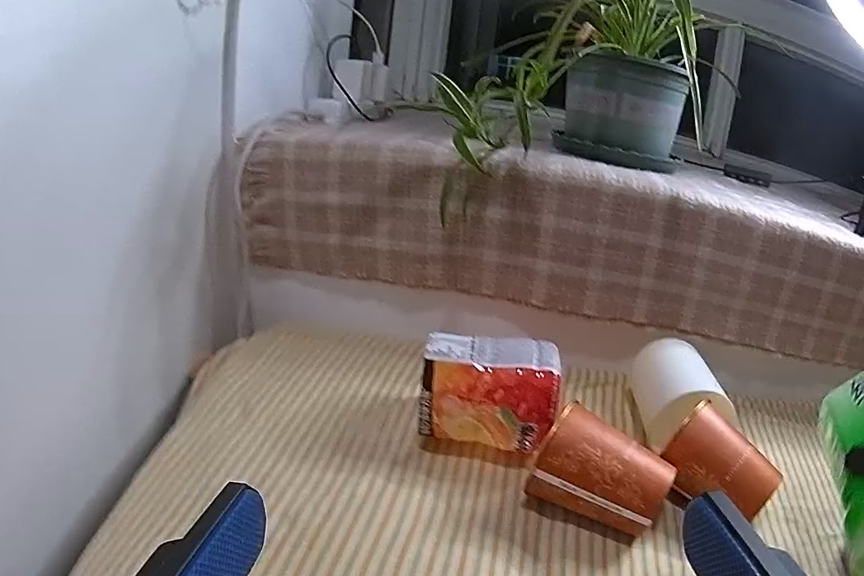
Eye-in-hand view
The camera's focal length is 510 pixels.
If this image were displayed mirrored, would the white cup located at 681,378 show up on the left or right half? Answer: left
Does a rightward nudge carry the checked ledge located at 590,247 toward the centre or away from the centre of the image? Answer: away from the centre
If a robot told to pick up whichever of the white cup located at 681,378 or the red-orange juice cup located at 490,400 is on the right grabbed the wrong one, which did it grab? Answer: the red-orange juice cup
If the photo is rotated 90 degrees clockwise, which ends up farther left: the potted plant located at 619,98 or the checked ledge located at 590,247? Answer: the checked ledge
